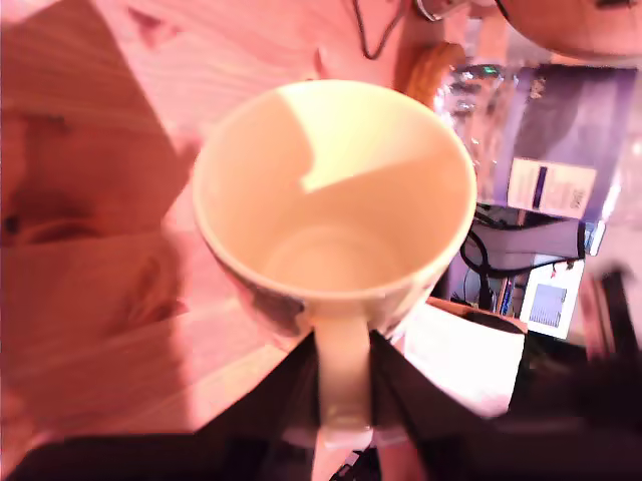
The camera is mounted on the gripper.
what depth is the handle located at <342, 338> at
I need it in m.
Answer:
Maybe 0.116 m.
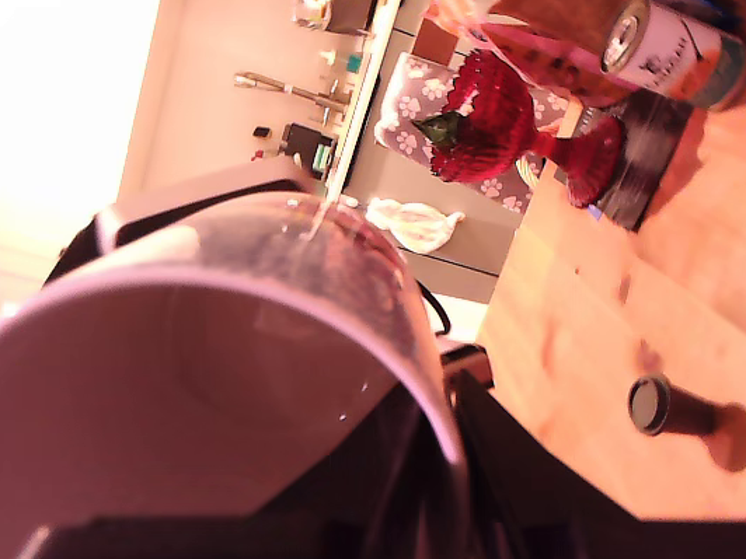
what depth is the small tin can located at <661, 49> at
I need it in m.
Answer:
Maybe 0.419 m.
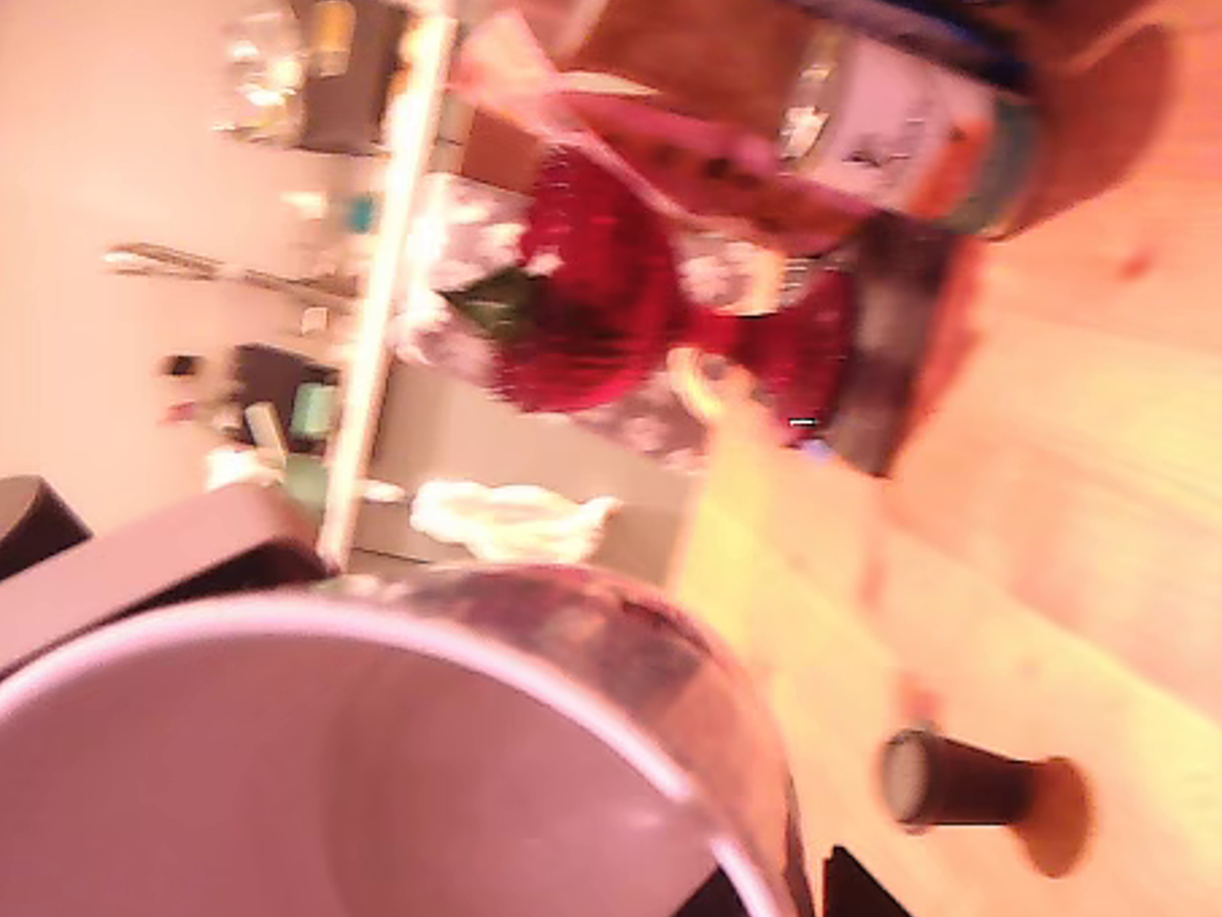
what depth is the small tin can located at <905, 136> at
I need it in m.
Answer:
Maybe 0.433 m.
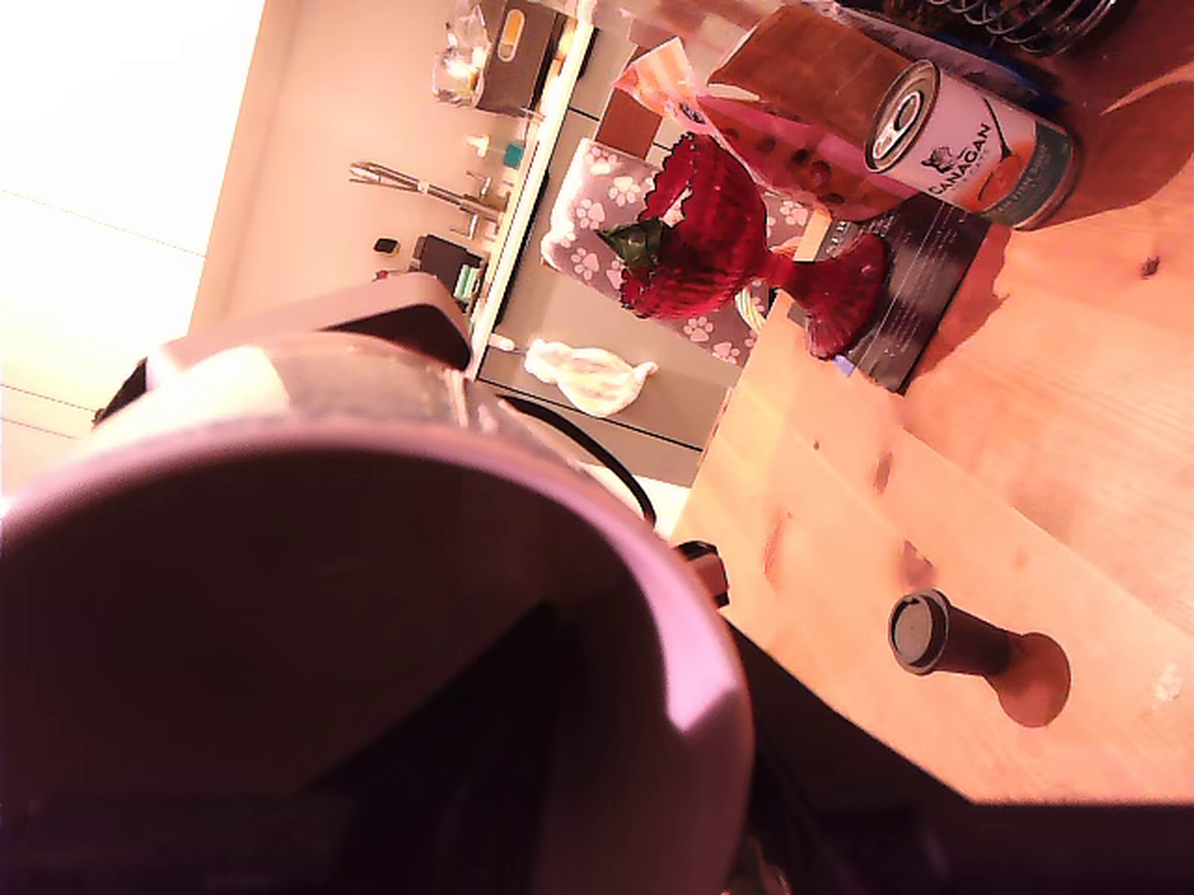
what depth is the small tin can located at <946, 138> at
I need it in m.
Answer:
Maybe 0.397 m.
